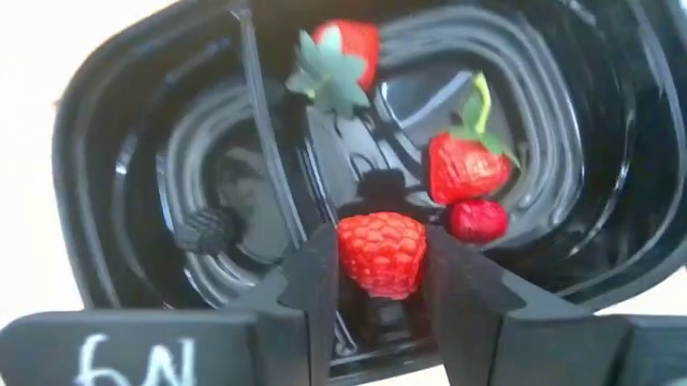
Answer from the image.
Prompt: Suppose a person claims the dark berry is closer to the lens than the red raspberry-like fruit @ x=382, y=252. Is that person wrong or right?
Response: wrong

Prompt: With x increasing rightward, is the step dx from the image centre to the dark berry positive?
Response: no

Prompt: If the photo were rotated a quarter turn clockwise, would the dark berry end up nearer the top or bottom?
Response: top

Prompt: Using a heat-style depth colormap where near is light and far is dark, would the dark berry or the red raspberry-like fruit @ x=382, y=252 be the darker patch? Answer the red raspberry-like fruit @ x=382, y=252 or the dark berry.
Response: the dark berry

